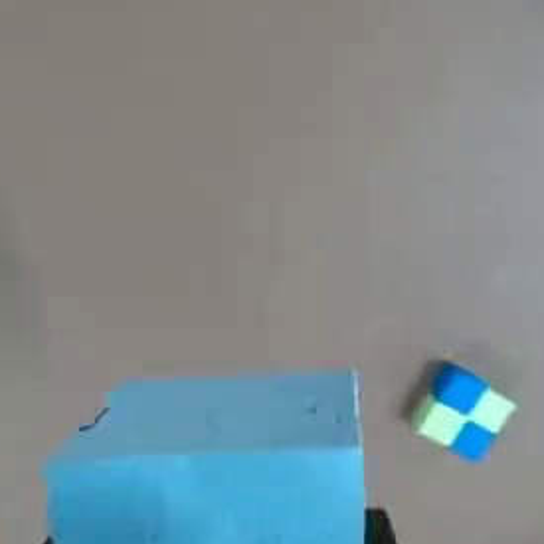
From the camera's view, would pushing the light blue foam block at x=210, y=503 on its right side make it slide toward the puzzle cube at x=459, y=414? Answer: No
Trading the positions of the puzzle cube at x=459, y=414 and the light blue foam block at x=210, y=503, which of them, the puzzle cube at x=459, y=414 or the light blue foam block at x=210, y=503, moves to the left? Answer: The puzzle cube
If you ran a tape measure from the lens to each object, which of the puzzle cube at x=459, y=414 or the light blue foam block at x=210, y=503 would give the smaller reading? Answer: The light blue foam block
